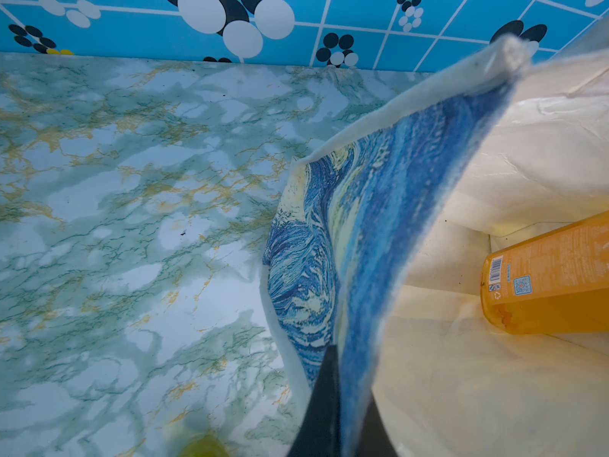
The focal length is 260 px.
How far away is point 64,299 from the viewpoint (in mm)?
306

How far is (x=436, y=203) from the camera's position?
0.06 m

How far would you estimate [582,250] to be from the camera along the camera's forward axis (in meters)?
0.19

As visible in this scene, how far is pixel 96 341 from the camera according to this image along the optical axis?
30.1cm

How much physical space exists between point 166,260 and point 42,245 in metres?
0.12

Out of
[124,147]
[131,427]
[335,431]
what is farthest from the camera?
[124,147]

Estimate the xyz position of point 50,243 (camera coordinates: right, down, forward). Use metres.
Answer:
(-0.272, 0.014, 0.316)

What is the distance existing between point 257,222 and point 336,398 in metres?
0.29

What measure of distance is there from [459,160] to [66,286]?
1.272ft

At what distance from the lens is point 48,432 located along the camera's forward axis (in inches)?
11.04

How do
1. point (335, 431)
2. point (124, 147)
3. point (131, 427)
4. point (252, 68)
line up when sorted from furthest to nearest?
point (252, 68) > point (124, 147) > point (131, 427) > point (335, 431)

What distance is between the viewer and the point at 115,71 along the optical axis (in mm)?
371

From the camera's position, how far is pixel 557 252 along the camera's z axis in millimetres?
205

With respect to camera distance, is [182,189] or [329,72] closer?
[182,189]

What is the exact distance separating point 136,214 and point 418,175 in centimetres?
35.1

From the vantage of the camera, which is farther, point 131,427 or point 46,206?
point 46,206

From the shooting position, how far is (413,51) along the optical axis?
1.403ft

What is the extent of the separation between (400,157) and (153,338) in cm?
32.6

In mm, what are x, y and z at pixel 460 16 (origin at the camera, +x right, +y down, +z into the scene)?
(259, -331, 378)

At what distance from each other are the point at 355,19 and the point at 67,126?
40.7 centimetres

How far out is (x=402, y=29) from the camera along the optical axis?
0.39m

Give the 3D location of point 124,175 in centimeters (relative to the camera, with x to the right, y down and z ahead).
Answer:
(-21.8, -6.2, 34.2)

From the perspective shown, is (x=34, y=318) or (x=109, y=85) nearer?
(x=34, y=318)
